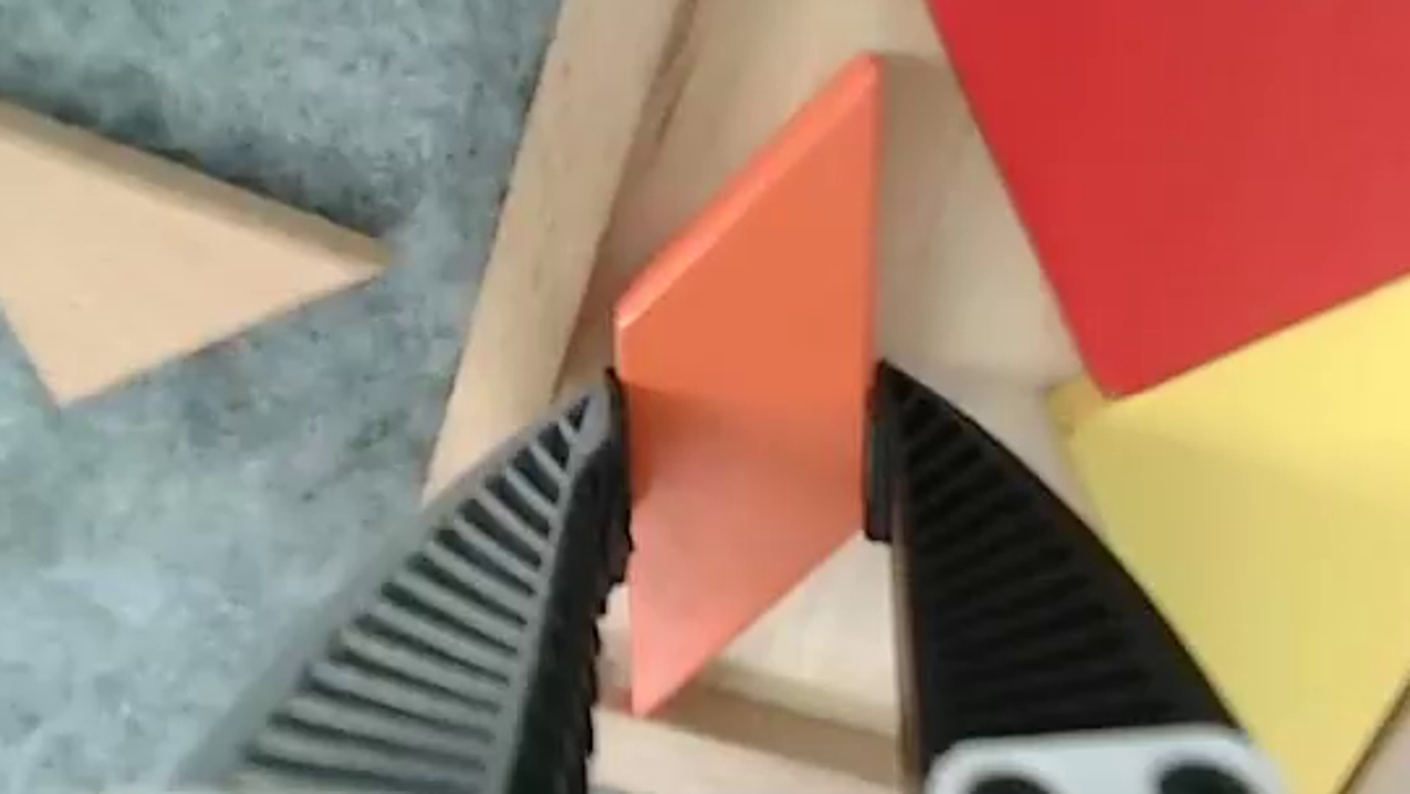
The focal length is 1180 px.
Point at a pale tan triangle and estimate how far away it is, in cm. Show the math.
Position in the image: (118, 257)
Endpoints: (93, 393), (174, 164)
Apparent size = sqrt((174 - 93)**2 + (393 - 164)**2) = 243 px
Real size ~ 2.5 cm
Distance = focal length * real size / apparent size = 1180 * 2.5 / 243 = 12.1 cm
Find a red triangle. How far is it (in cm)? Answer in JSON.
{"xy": [1254, 105], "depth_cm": 11.3}
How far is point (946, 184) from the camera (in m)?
0.123
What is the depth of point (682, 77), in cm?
11.8
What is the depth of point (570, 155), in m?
0.115
